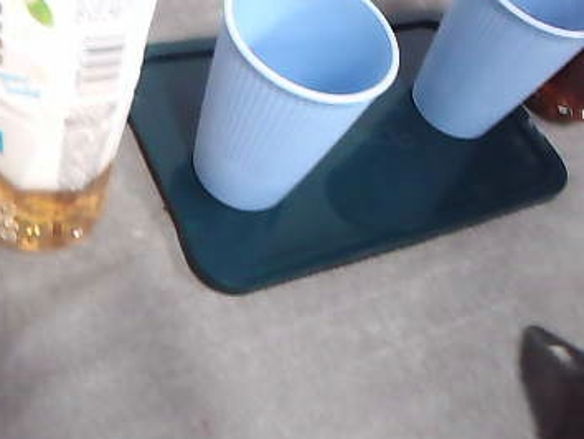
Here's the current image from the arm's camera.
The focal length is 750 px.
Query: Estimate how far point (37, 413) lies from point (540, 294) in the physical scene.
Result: 28.5 cm
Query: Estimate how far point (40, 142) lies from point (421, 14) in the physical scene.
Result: 35.3 cm
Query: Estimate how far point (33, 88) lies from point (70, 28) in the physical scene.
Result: 3.3 cm
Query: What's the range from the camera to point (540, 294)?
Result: 44.7 cm
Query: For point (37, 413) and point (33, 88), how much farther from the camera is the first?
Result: 6.0 cm
